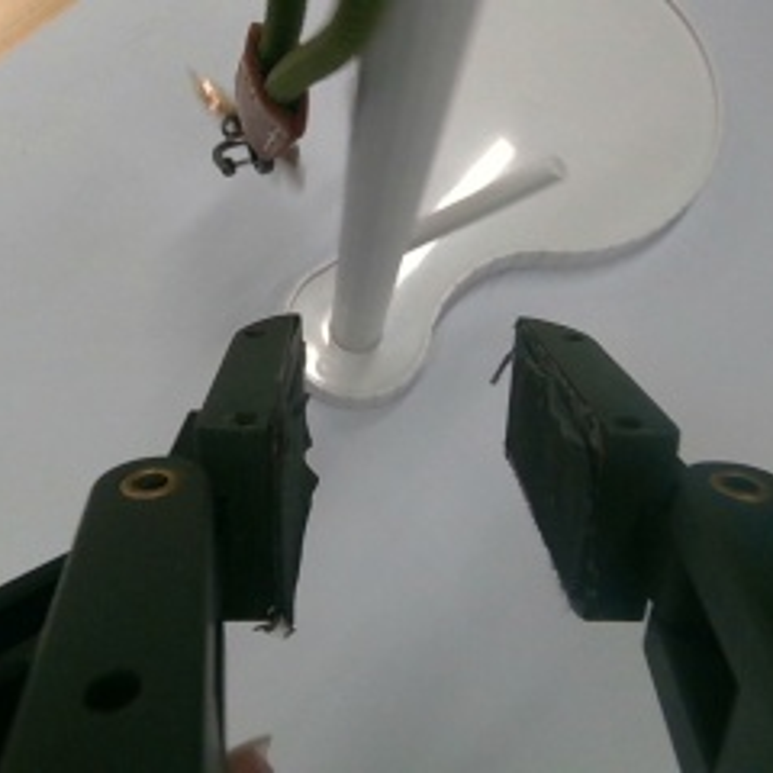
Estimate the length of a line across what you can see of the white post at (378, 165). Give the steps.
Actual size ≈ 1.9 cm
Edges: (349, 157), (426, 179)
Size in the image = sqrt((426 - 349)^2 + (179 - 157)^2) = 80 px
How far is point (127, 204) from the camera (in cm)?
29.0
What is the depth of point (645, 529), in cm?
8.1
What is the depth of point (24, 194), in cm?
28.7
